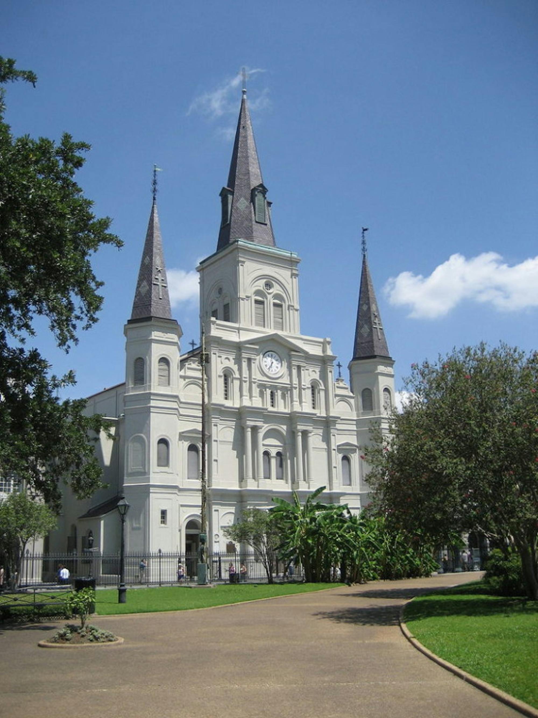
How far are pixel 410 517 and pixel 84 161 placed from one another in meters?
13.7

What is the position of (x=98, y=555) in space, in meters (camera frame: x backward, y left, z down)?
(-47.47, 11.21, 12.88)

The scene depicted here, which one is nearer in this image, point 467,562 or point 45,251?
point 45,251

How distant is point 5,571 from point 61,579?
3059mm

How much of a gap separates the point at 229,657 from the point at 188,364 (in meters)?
40.4

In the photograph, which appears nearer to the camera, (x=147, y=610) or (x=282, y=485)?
(x=147, y=610)

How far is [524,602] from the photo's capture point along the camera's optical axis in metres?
20.6

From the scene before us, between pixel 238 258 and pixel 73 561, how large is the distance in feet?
85.3

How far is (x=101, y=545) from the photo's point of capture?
48.0 m

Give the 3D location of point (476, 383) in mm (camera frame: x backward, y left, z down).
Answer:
(-21062, -6042, 721)

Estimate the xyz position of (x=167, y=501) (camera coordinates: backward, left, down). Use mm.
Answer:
(-48594, 6847, 9588)

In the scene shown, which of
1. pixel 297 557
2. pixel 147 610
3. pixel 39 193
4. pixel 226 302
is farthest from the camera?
pixel 226 302

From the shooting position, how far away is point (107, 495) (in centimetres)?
5453

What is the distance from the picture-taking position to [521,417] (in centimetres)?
2000

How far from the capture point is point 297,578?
42.2 metres

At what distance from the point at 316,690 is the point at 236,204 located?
178 feet

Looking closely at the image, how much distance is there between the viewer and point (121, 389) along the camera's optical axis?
59.3 m

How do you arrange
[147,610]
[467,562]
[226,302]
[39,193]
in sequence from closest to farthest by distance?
[39,193]
[147,610]
[467,562]
[226,302]

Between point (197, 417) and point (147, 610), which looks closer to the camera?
point (147, 610)

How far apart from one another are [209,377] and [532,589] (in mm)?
34908

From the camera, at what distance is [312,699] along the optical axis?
34.1 ft

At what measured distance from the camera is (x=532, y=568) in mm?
21031

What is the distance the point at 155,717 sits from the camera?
951 cm
